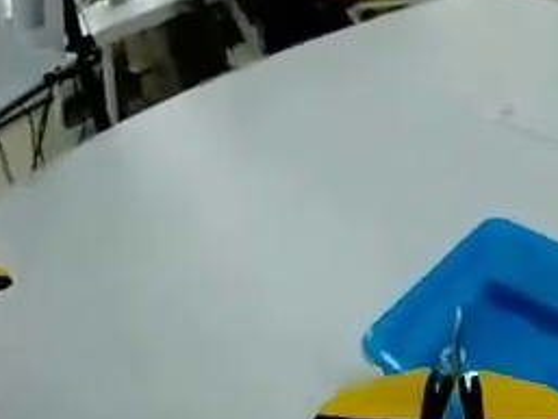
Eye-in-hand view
Compared with point (470, 281), is point (448, 216) closer to the camera? nope
camera to point (374, 207) distance pls
Use cm. 39 centimeters
How far is point (305, 202) from me, looking through this camera? Use cm. 42 centimeters
